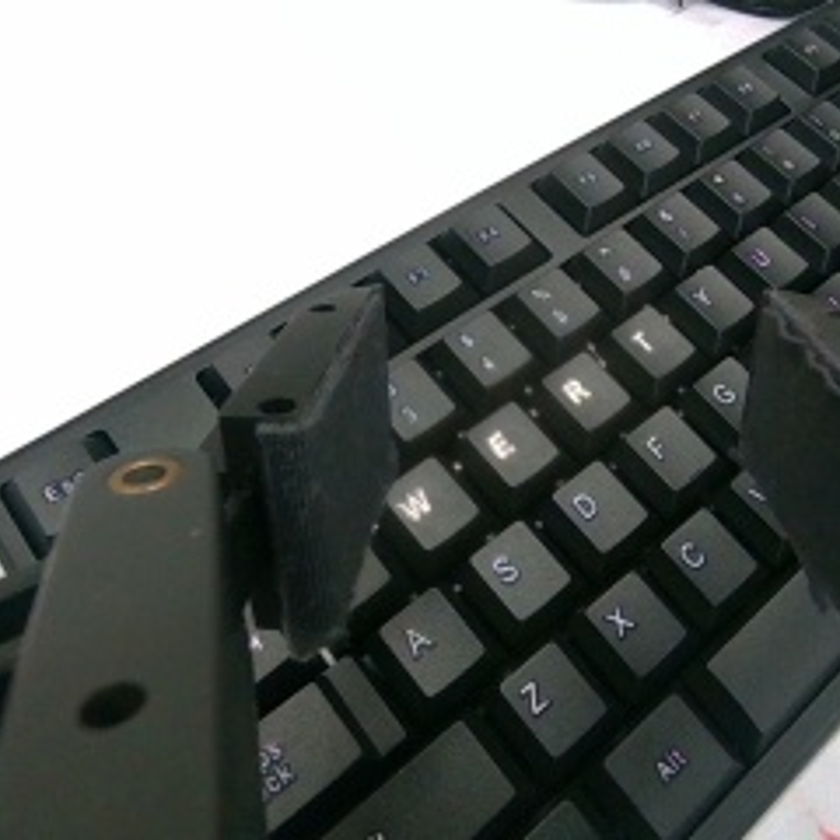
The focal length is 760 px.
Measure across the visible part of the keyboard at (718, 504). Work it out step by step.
Real size: about 13.1 cm
Edges: (532, 167), (838, 721)
Size in pixels = sqrt((838 - 532)^2 + (721 - 167)^2) = 633 px
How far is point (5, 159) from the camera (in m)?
0.186
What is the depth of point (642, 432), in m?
0.145
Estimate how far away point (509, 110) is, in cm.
21.5
